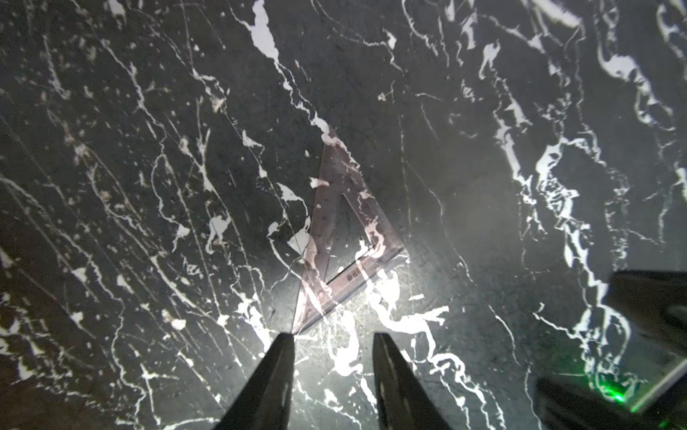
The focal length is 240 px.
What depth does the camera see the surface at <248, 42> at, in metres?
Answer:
Looks like 0.125 metres.
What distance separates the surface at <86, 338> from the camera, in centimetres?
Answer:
Depth: 12.6 centimetres.
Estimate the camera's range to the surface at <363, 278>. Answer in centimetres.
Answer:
14.9 centimetres.
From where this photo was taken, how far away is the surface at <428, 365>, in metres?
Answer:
Around 0.164 metres.
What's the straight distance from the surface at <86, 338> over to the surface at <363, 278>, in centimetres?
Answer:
15.2 centimetres or so.
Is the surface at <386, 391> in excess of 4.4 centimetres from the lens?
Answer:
yes
